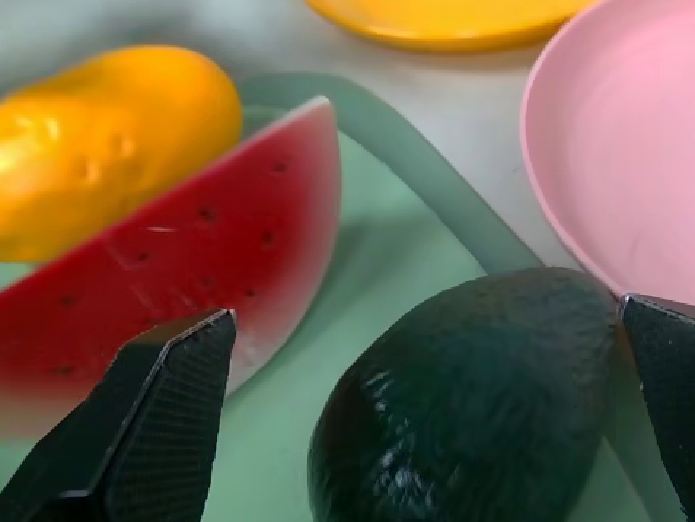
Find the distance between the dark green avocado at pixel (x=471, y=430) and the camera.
Approx. 3.7 in.
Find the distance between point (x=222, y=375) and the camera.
Approx. 3.7 in.
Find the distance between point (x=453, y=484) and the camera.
Approx. 3.5 in.
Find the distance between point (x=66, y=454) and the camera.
Approx. 2.4 in.
